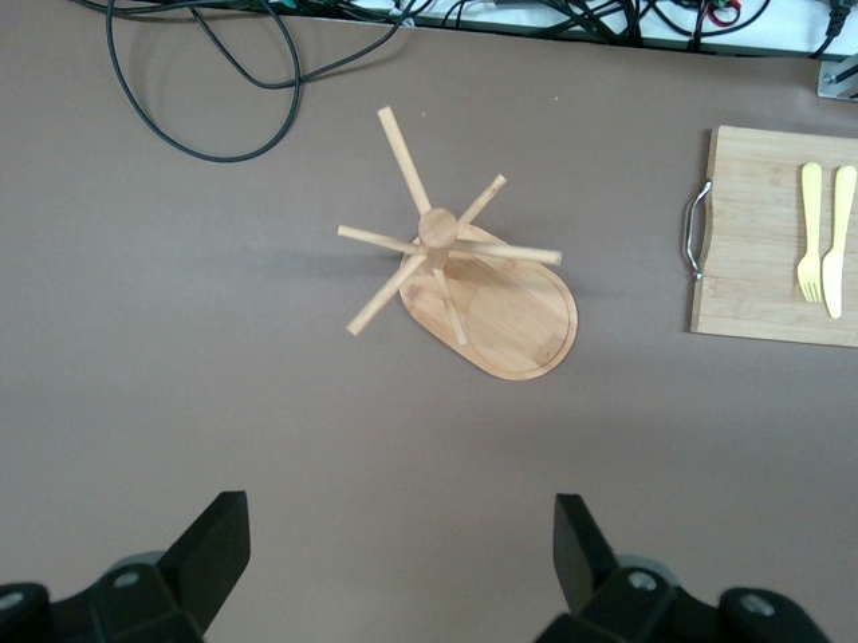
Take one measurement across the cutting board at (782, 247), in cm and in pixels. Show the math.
Actual size ≈ 23.6 cm
Edges: (773, 338), (794, 135)
Size in the image = sqrt((794 - 773)^2 + (338 - 135)^2) = 204 px
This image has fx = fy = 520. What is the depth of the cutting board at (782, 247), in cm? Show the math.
Depth = focal length * actual size / size in the image = 520 * 23.6 / 204 = 60.2 cm
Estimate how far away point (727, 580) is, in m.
0.626
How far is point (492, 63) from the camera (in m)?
0.601
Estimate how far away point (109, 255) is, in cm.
59.9
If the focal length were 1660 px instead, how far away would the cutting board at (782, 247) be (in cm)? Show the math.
Depth = focal length * actual size / size in the image = 1660 * 23.6 / 204 = 192.0 cm
